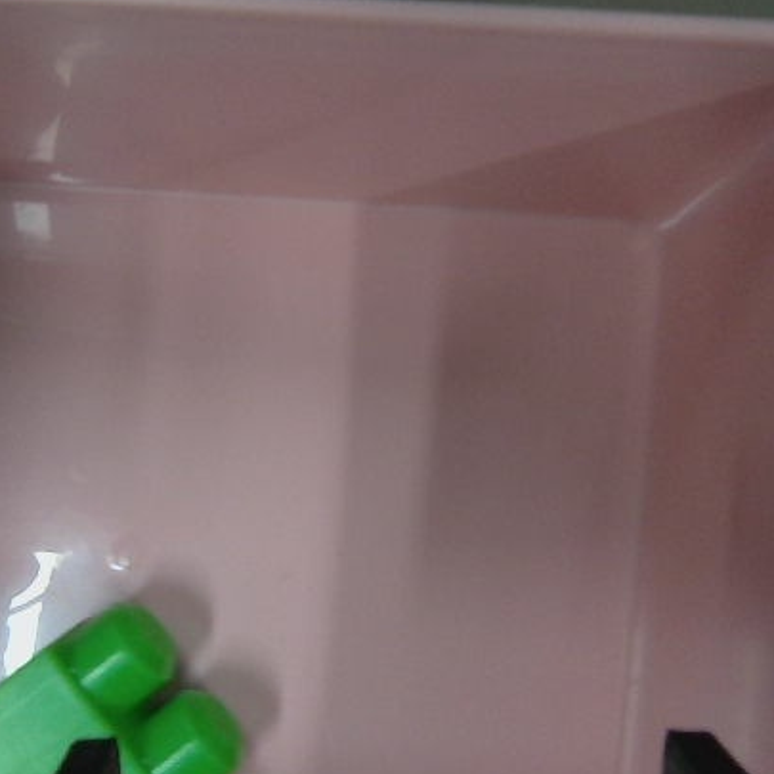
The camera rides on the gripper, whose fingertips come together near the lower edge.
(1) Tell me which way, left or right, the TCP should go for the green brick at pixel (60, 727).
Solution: left
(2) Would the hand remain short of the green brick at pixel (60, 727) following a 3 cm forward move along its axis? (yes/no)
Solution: yes
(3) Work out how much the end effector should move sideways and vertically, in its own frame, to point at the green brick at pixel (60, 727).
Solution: left: 8.3 cm, then down: 2.9 cm
